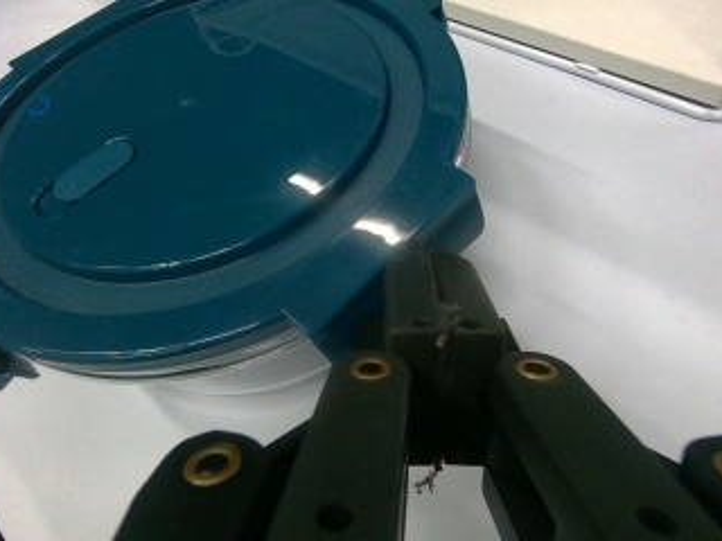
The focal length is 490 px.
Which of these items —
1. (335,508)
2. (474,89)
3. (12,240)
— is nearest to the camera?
(335,508)

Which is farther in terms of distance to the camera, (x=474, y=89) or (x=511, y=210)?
(x=474, y=89)

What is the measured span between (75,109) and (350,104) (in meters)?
0.082

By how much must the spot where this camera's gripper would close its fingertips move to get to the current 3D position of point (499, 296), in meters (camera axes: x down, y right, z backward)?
(0.002, 0.035, -0.054)

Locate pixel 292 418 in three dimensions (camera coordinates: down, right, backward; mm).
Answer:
(46, -21, -153)

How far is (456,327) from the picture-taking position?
0.072 m

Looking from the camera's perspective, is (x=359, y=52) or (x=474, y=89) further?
(x=474, y=89)

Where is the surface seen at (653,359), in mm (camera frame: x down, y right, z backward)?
(27, 90, -147)

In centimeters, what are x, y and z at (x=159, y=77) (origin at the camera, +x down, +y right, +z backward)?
(-5.5, -5.7, -14.0)

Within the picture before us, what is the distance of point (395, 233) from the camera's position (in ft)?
0.294

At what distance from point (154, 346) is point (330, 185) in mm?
43

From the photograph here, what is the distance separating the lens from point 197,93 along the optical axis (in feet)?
0.426

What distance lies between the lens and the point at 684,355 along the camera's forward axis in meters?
0.146

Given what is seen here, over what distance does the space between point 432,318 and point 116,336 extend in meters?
0.056

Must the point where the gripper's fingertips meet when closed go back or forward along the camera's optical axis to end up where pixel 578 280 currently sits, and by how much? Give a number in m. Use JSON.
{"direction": "forward", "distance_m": 0.052}

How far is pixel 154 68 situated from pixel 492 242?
0.124m

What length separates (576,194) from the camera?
0.600ft

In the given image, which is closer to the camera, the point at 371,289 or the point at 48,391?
the point at 371,289

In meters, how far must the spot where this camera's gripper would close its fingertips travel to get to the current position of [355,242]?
0.028

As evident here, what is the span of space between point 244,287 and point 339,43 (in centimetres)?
8.1

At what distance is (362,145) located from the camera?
0.100m

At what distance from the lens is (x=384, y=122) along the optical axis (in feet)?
0.352

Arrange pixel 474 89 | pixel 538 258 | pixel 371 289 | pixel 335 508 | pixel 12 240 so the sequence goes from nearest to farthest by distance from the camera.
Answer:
pixel 335 508
pixel 371 289
pixel 12 240
pixel 538 258
pixel 474 89

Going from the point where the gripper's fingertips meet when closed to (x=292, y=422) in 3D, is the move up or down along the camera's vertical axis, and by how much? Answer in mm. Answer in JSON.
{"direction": "down", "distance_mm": 40}

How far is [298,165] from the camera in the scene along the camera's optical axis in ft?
0.328

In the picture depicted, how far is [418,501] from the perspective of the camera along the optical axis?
136 mm

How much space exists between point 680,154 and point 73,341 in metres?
0.208
